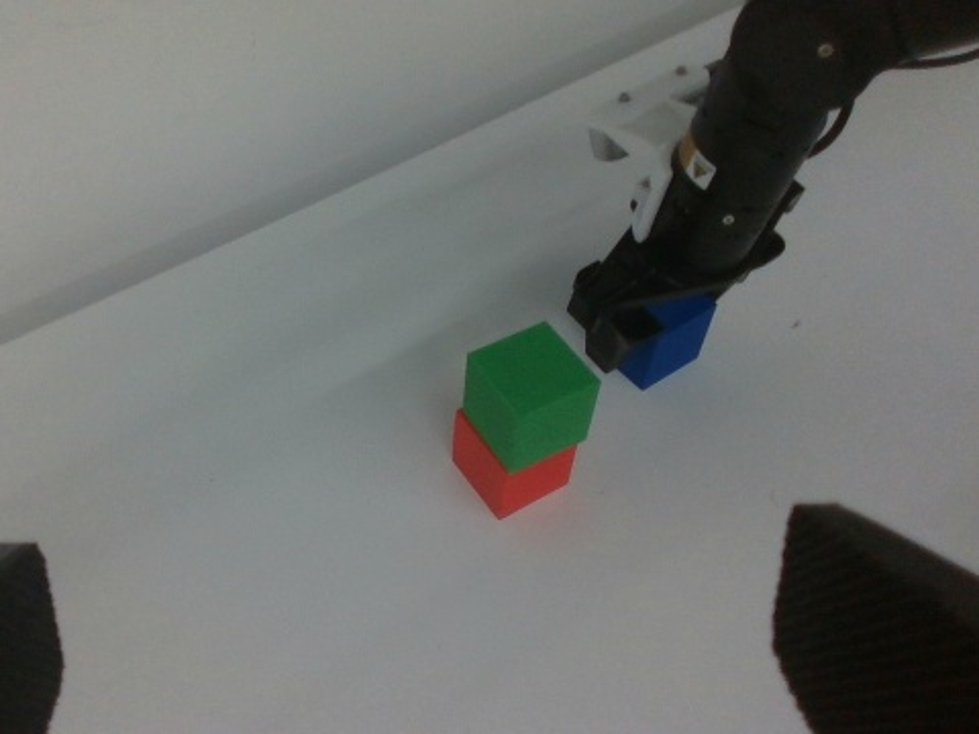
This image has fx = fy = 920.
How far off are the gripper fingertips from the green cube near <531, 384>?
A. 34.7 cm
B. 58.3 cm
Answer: A
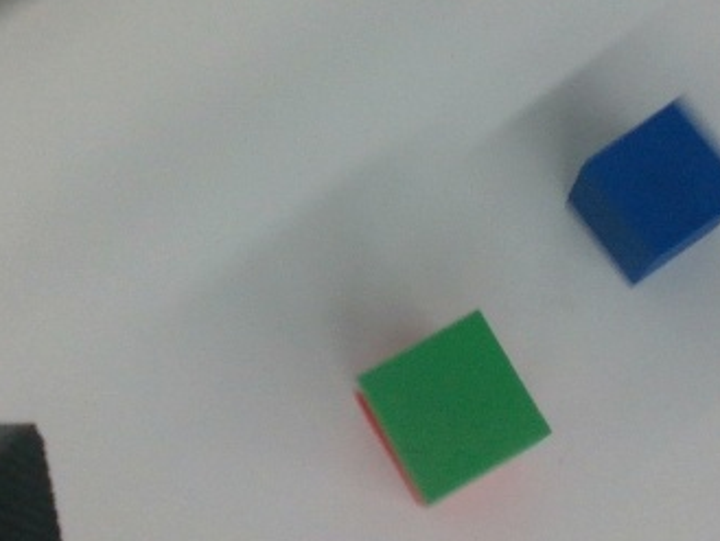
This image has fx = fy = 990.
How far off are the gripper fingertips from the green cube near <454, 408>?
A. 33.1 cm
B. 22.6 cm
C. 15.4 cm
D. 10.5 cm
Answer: B
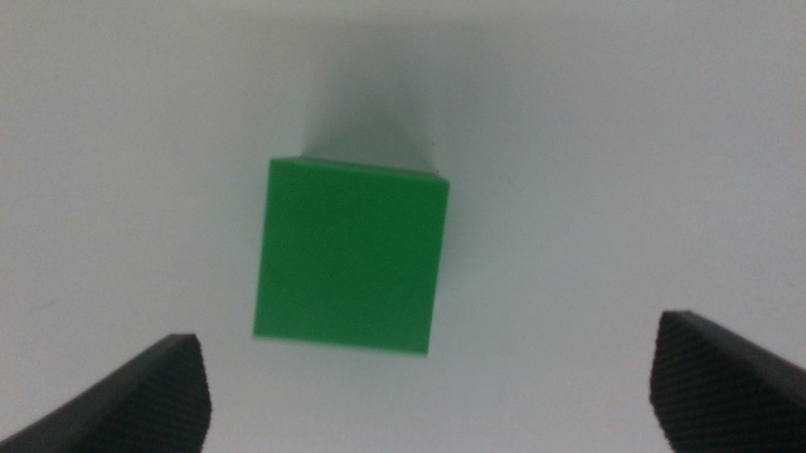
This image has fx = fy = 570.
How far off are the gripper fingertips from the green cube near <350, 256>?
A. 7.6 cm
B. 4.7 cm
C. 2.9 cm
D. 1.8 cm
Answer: B
